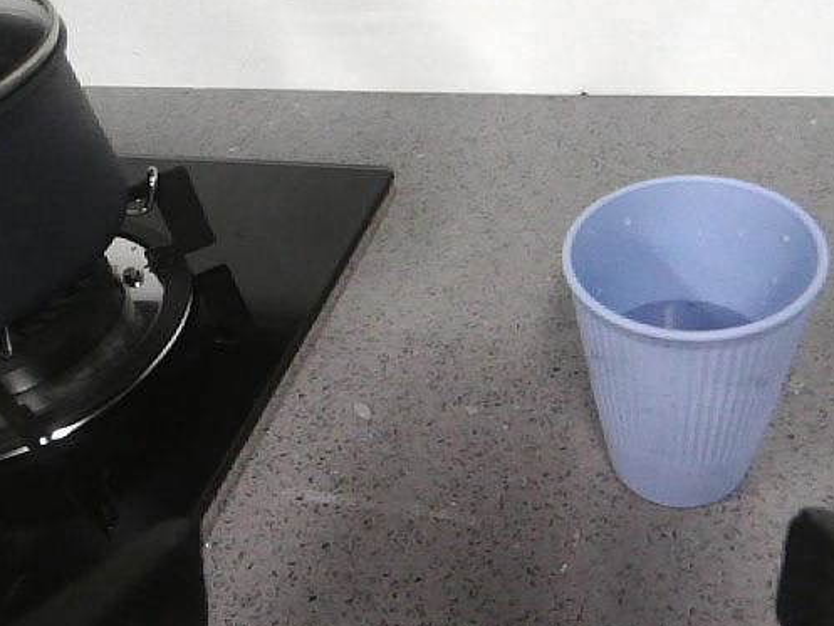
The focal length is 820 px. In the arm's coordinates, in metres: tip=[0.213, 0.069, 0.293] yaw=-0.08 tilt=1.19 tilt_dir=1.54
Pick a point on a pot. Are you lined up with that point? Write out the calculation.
Pot: at (42, 198)
Going straight down, the gripper lands: below the picture
Error right in the picture ≈ -0.185 m
Error up in the picture ≈ 0.223 m
Picture right, in the arm's axes = (cos(yaw), sin(yaw)) = (cos(-0.08), sin(-0.08)) = (0.997, -0.080)
Picture up, in the arm's axes = (-sin(yaw), cos(yaw)) = (0.080, 0.997)
Move = error right × picture right + error up × picture up = -0.185 × (0.997, -0.080) + 0.223 × (0.080, 0.997) = (-0.167, 0.237) m
New position = tip + move = (0.213, 0.069) + (-0.167, 0.237) = (0.046, 0.306) m
Length of the move = √((-0.167)² + 0.237²) = 0.290 m
Lined up (within 0.02 m)? 0.290 ≥ 0.02, so no
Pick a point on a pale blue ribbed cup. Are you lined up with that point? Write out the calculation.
Pale blue ribbed cup: at (672, 259)
Going straight down, the gripper lands: below the picture
Error right in the picture ≈ 0.054 m
Error up in the picture ≈ 0.177 m
Picture right, in the arm's axes = (cos(yaw), sin(yaw)) = (cos(-0.08), sin(-0.08)) = (0.997, -0.080)
Picture up, in the arm's axes = (-sin(yaw), cos(yaw)) = (0.080, 0.997)
Move = error right × picture right + error up × picture up = 0.054 × (0.997, -0.080) + 0.177 × (0.080, 0.997) = (0.068, 0.172) m
New position = tip + move = (0.213, 0.069) + (0.068, 0.172) = (0.281, 0.241) m
Length of the move = √(0.068² + 0.172²) = 0.185 m
Lined up (within 0.02 m)? 0.185 ≥ 0.02, so no
